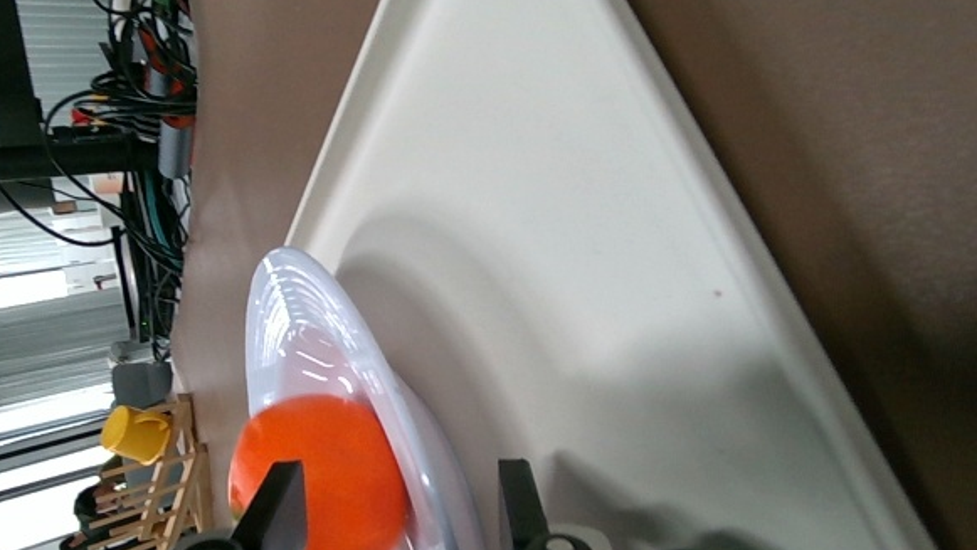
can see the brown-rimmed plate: no
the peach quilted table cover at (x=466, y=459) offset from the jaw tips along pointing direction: not in this picture
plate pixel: (x=296, y=352)
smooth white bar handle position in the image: not found
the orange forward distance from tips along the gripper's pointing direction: 30mm
